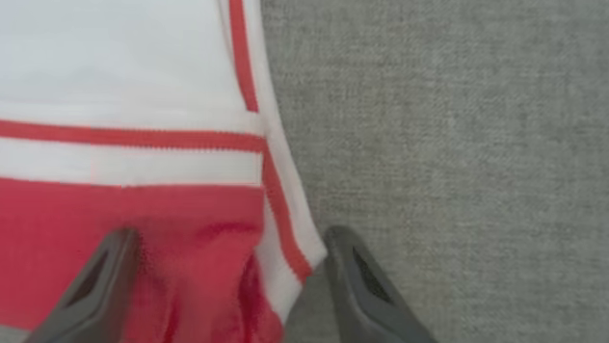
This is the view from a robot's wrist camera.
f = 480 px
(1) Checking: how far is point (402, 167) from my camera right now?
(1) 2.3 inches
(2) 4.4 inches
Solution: (2)
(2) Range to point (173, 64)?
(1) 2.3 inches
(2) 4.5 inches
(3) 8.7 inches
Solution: (2)
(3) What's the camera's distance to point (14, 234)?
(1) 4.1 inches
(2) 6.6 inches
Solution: (1)
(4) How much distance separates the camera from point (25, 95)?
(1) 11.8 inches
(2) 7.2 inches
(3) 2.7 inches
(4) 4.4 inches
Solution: (4)
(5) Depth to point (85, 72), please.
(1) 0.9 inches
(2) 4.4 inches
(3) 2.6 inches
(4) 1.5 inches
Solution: (2)
